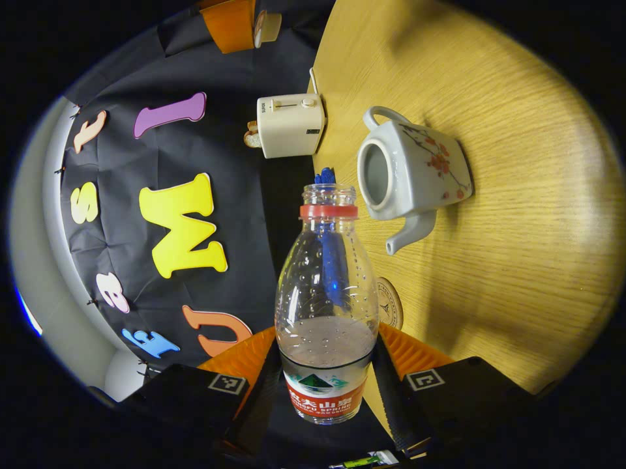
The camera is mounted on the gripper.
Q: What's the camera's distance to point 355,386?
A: 3.7 inches.
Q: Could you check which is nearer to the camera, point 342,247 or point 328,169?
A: Point 342,247.
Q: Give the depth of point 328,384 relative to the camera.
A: 3.5 inches.
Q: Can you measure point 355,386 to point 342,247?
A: 3.9 inches.
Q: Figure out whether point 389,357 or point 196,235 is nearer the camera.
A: Point 389,357.
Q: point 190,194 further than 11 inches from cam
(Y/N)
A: Y.
